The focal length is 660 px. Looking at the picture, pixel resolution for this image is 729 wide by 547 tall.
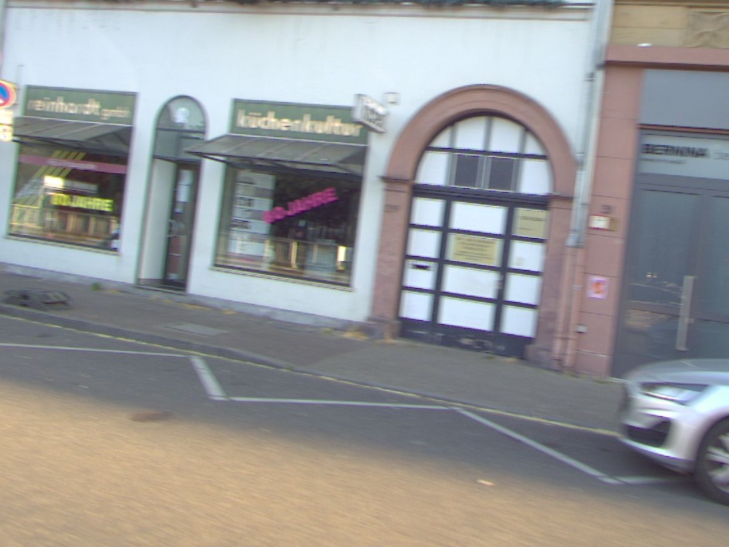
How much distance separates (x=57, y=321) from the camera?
992 cm

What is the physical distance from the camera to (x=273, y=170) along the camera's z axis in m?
11.5

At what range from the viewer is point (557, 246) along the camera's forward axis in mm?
9403

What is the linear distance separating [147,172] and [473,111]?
6192 mm

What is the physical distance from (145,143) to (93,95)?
5.13 ft

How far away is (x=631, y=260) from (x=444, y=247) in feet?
9.59

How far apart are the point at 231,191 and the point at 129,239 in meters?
2.14

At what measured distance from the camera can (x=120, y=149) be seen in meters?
14.7

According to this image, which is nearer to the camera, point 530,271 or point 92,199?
point 530,271

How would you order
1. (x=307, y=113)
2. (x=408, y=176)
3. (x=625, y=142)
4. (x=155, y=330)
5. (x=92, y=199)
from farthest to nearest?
(x=92, y=199) > (x=307, y=113) > (x=408, y=176) > (x=155, y=330) > (x=625, y=142)

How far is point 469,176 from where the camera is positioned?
10226mm

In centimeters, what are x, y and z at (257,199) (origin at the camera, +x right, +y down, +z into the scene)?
(-184, -127, 1215)

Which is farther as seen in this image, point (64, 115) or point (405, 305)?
point (64, 115)

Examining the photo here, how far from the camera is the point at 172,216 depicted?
521 inches

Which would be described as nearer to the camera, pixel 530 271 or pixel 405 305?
pixel 530 271

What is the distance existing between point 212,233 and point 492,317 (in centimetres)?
520

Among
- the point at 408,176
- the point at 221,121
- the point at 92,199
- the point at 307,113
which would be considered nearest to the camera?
the point at 408,176

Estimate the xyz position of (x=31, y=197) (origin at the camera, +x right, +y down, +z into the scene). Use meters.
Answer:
(-6.53, -1.47, 14.41)

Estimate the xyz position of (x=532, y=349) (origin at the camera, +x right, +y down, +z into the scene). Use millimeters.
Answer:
(2486, 1095, 9507)

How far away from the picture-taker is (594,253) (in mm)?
9178

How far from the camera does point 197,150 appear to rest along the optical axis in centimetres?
1108

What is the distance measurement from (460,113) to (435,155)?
0.78m

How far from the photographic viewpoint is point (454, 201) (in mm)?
10364
